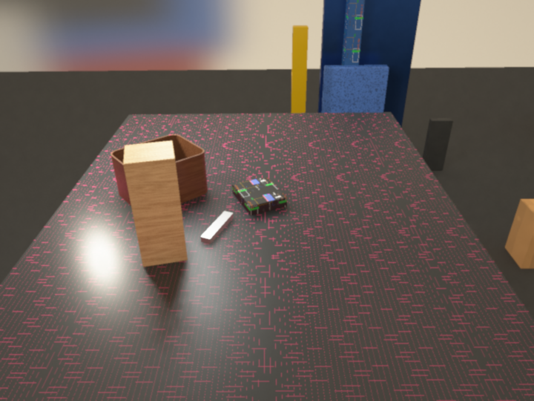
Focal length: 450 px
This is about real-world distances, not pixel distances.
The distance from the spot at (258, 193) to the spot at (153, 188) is 0.324 metres.
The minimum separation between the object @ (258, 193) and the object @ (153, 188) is 0.160 metres.
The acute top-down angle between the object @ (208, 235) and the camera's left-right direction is 67 degrees.
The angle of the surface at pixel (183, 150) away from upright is 0 degrees.
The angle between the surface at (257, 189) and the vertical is 90 degrees.
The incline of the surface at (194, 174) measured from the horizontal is 90 degrees.
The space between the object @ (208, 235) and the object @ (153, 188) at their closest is 0.033 metres.
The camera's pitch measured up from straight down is 59 degrees.
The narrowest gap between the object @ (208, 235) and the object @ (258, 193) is 0.038 metres.
